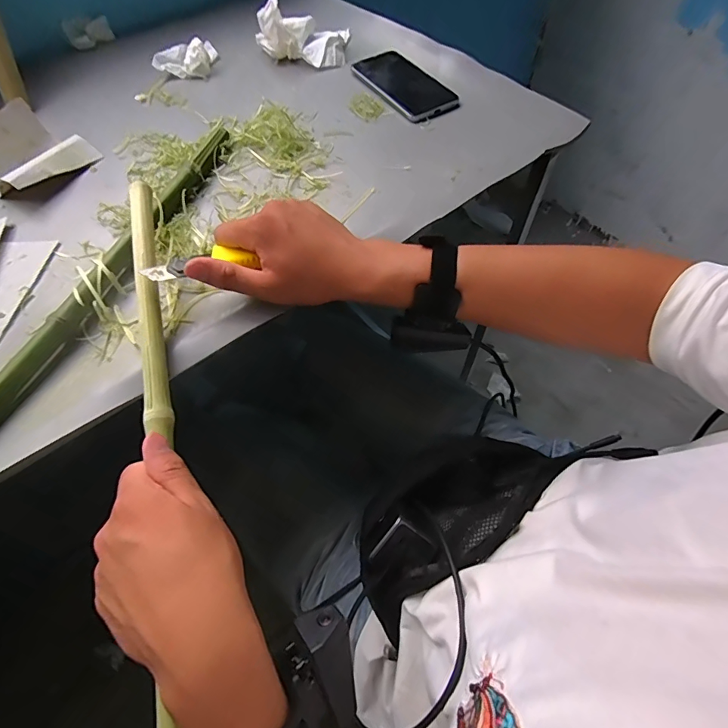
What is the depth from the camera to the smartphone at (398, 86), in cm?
55.7
